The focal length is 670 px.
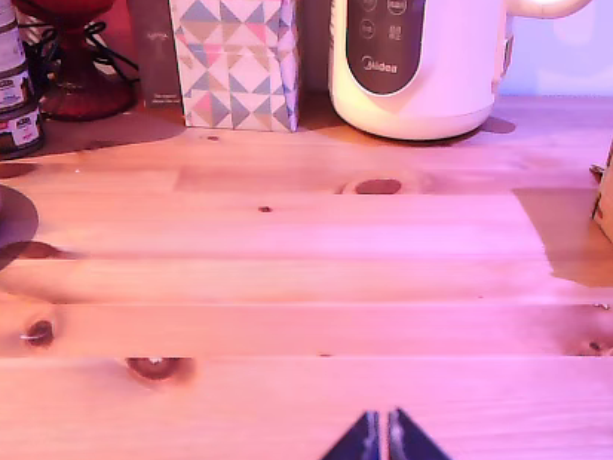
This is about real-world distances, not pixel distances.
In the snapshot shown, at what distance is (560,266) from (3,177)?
0.404 metres

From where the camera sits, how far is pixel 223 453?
0.288 meters

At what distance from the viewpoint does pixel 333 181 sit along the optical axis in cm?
51.0

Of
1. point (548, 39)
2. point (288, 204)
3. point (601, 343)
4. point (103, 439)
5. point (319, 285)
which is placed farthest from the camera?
point (548, 39)

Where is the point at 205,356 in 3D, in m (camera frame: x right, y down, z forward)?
(-0.052, 0.065, 0.343)

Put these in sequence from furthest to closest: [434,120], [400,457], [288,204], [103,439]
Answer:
[434,120]
[288,204]
[103,439]
[400,457]

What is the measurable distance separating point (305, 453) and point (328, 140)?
0.340 meters

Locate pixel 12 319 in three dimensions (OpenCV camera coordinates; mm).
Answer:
(-159, 49, 375)

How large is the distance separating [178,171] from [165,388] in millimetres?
240

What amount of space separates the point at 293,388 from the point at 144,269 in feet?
0.461

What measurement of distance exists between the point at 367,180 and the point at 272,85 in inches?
5.10

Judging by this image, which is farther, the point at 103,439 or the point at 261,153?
the point at 261,153

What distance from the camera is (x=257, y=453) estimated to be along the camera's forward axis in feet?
0.943

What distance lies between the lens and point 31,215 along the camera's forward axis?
474mm

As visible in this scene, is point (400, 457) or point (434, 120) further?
point (434, 120)

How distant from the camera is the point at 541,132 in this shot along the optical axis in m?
0.584

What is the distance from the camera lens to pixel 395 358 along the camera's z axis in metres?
0.337

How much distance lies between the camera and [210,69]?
57.7cm

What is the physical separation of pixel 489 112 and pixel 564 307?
25.8 cm

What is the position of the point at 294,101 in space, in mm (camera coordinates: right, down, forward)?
(-10, -109, 585)

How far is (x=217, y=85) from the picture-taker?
0.583m

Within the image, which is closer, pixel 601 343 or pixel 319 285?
pixel 601 343

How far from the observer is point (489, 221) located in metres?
0.454
